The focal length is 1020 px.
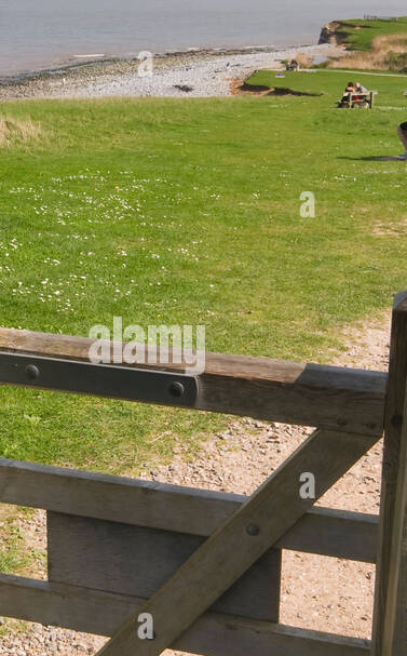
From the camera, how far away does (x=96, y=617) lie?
330 centimetres

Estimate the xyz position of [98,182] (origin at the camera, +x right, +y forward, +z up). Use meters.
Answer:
(-1.93, 18.77, 2.66)

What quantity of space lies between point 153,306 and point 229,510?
313 inches

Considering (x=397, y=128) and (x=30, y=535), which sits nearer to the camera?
(x=30, y=535)

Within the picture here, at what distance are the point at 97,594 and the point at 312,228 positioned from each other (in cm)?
1247

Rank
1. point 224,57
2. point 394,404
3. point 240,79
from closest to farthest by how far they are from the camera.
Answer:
point 394,404 → point 240,79 → point 224,57

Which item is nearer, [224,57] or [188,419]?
[188,419]

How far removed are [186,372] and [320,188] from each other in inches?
636

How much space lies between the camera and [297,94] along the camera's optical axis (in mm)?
37074

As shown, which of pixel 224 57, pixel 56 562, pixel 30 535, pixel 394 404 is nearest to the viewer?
pixel 394 404

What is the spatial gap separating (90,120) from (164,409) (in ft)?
70.5

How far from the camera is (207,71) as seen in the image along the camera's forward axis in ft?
185

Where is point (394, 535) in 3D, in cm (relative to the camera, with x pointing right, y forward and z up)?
(50, 268, -55)

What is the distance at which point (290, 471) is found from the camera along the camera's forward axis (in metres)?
2.85

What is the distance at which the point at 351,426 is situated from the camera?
2.76 metres

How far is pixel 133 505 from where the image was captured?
3113 millimetres

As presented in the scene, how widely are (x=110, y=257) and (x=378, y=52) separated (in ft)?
154

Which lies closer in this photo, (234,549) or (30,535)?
(234,549)

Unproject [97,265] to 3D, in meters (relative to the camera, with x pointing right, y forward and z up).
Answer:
(-1.31, 12.59, 0.77)

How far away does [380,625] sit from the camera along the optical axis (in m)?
2.86

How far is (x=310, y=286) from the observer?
12.2 m

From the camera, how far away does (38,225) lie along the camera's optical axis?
14788mm

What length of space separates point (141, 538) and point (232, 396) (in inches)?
24.5
